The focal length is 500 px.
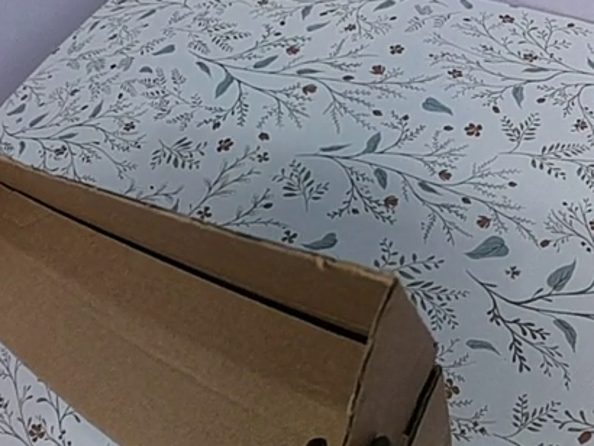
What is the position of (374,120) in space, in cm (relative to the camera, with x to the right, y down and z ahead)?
(7.2, -9.6, 45.4)

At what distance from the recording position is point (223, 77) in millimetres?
535

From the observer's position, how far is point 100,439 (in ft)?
1.094

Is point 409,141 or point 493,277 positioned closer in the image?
point 493,277

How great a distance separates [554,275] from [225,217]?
273 mm

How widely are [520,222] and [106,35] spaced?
1.978 feet

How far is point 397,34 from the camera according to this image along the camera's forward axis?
52.2cm

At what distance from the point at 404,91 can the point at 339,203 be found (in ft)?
0.477

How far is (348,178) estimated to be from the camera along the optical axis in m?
0.422

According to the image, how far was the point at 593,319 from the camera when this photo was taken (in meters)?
0.310

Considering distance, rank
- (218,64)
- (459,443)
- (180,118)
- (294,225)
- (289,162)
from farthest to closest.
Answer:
(218,64) → (180,118) → (289,162) → (294,225) → (459,443)

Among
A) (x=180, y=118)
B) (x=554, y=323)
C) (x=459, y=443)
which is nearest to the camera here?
(x=459, y=443)

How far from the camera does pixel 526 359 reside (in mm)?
307

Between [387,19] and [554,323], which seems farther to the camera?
[387,19]

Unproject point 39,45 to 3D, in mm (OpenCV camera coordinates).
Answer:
(-418, -277, 687)

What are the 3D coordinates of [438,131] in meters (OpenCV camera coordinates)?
(0.128, -0.084, 0.433)

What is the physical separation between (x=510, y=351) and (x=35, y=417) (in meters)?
0.374

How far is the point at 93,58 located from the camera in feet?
2.039

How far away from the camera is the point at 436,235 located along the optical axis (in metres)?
0.376

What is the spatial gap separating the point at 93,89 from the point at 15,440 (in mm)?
423

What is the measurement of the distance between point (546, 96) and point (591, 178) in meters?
0.107

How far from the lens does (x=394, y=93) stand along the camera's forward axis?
47.1cm
